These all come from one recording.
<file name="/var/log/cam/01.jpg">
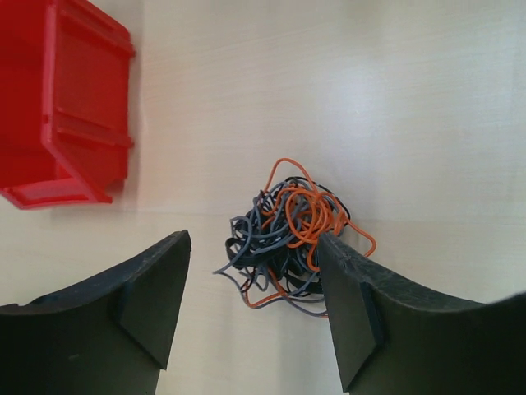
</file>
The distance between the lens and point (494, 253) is 7.1 in.
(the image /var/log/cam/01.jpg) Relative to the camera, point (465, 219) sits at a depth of 7.4 in.
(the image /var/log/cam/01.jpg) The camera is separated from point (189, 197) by 10.5 in.
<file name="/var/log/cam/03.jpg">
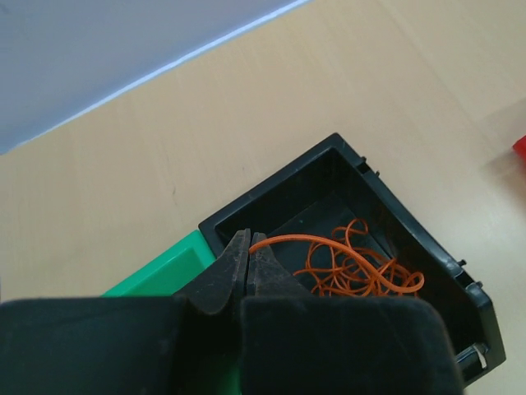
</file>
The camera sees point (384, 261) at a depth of 10.3 in.
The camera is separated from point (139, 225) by 13.0 in.
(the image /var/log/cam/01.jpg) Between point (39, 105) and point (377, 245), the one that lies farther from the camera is point (39, 105).
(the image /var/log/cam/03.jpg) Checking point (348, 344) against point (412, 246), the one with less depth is point (348, 344).
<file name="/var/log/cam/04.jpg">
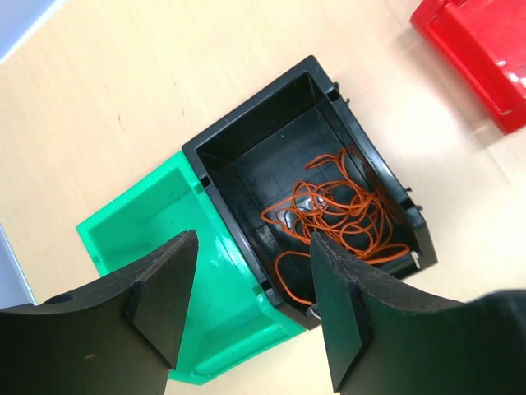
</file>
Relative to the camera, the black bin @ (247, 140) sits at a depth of 11.3 in.
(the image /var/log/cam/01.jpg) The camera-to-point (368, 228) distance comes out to 8.2 in.
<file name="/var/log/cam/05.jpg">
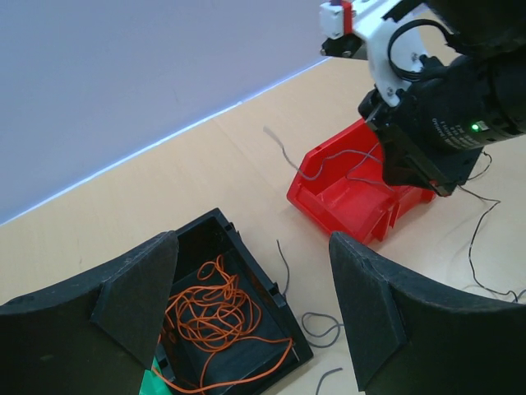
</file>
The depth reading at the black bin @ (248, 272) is 13.3 in.
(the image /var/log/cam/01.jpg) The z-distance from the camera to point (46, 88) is 8.9 in.
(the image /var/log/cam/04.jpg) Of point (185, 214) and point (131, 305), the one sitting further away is point (185, 214).
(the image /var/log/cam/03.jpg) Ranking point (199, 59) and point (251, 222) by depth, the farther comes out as point (199, 59).
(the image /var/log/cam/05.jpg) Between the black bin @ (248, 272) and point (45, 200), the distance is 15.9 in.
